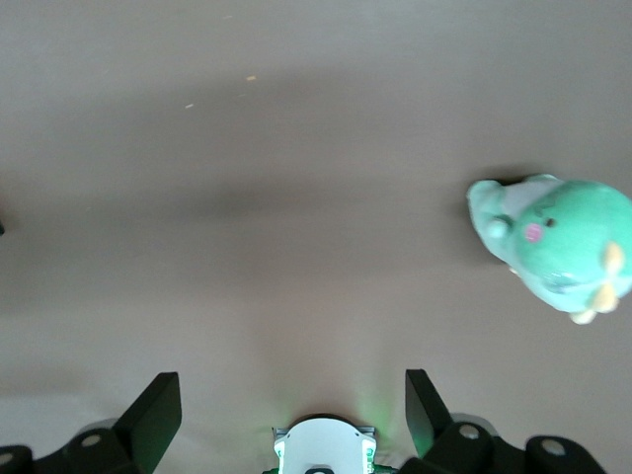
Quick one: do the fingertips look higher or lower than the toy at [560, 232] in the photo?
lower
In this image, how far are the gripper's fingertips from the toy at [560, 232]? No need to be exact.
11 inches
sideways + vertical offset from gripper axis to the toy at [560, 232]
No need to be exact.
9 inches right and 2 inches up
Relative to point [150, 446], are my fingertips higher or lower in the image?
higher
